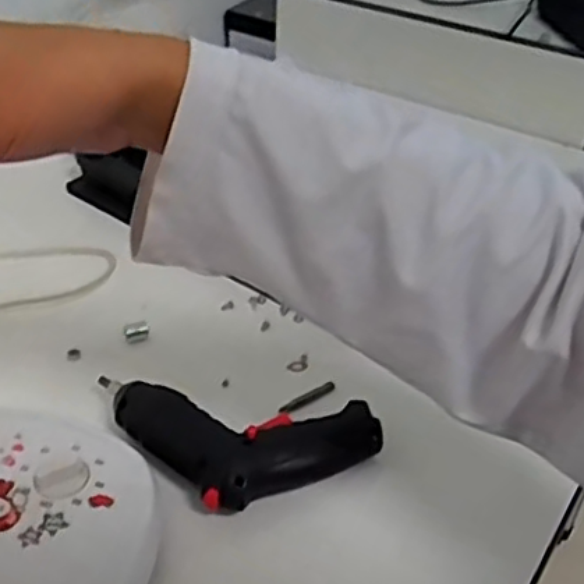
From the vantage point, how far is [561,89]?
84.2 centimetres

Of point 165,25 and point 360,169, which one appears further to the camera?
point 165,25

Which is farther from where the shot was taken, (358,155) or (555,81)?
(555,81)

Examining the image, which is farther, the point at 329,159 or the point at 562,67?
the point at 562,67

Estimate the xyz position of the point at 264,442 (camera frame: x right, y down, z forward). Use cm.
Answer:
(-1.7, 9.5, 49.3)

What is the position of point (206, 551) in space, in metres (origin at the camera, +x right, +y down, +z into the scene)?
(-0.051, 0.155, 0.463)

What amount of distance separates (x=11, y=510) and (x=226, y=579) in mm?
128

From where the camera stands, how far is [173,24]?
111.8cm

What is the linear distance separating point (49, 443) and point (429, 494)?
238 mm

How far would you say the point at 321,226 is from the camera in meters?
0.322

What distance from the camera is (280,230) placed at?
326mm

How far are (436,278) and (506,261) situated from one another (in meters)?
0.028

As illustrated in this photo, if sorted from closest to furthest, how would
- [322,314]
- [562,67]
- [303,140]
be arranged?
[303,140] < [322,314] < [562,67]

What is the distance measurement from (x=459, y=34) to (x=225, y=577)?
0.641 m

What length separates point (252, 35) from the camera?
1.144 meters

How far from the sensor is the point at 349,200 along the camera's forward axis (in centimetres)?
31.3

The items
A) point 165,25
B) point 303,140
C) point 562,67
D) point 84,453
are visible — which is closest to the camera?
point 303,140

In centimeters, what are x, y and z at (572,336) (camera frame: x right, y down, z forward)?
(11.5, 1.8, 32.9)

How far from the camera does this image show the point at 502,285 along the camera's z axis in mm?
330

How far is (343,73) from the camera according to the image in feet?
3.193

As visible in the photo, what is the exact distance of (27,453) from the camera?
456 mm

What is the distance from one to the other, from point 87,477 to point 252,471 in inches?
3.83

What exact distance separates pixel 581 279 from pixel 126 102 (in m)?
0.189
